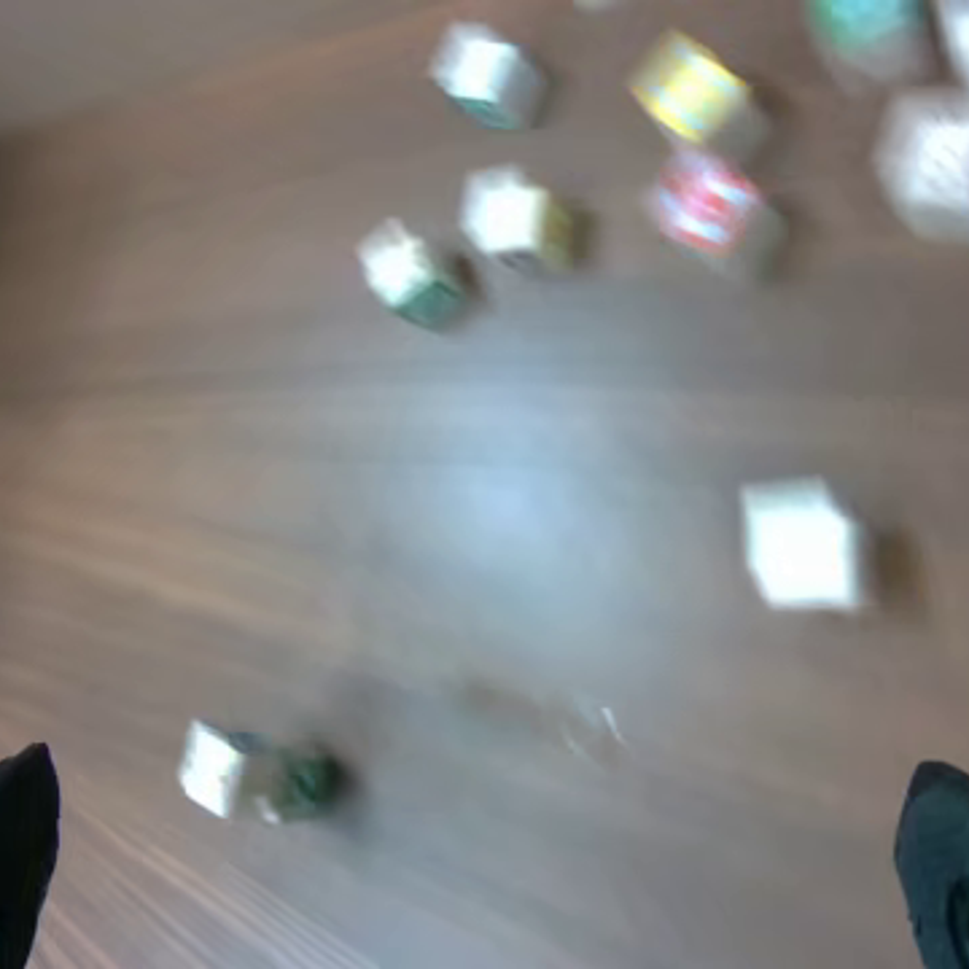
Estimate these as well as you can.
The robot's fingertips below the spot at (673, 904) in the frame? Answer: No.
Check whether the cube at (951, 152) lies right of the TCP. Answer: yes
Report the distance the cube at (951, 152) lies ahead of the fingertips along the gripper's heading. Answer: Ignoring sideways offset, the cube at (951, 152) is ahead of the fingertips along the approach axis by 0.245 m.
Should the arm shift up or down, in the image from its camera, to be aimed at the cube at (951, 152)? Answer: In the camera picture, the vertical way to aim at the cube at (951, 152) is up.
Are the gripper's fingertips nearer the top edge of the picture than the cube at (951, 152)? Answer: No.
